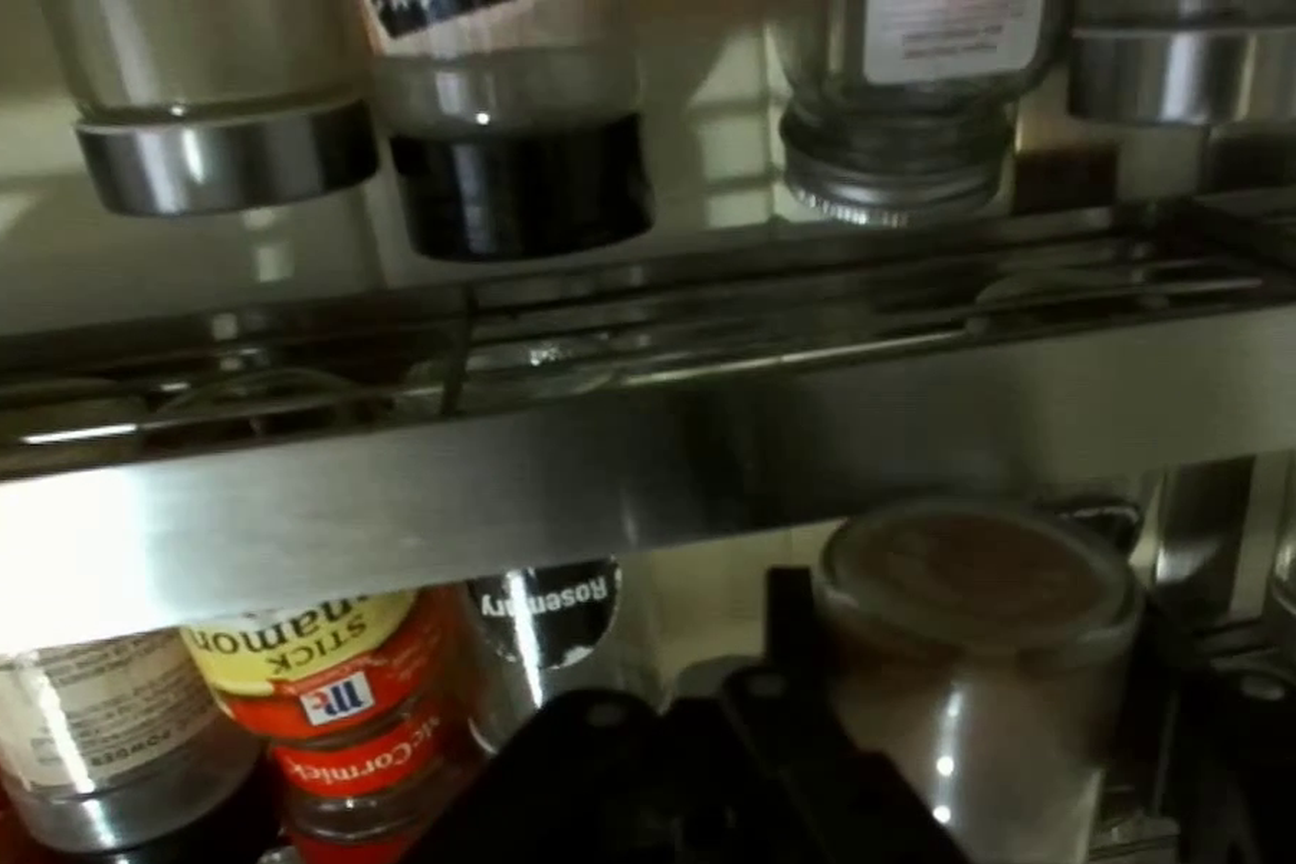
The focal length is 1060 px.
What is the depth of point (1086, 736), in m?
0.143
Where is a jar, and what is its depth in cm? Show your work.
Position in the image: (974, 705)
Opposite edges: (837, 649), (1119, 711)
Apparent size = √((1119 - 837)² + (711 - 649)²) = 289 px
True size ≈ 3.9 cm
Distance = focal length × true size / apparent size = 1060 × 3.9 / 289 = 14.3 cm
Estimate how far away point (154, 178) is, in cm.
16.0
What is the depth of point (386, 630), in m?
0.189
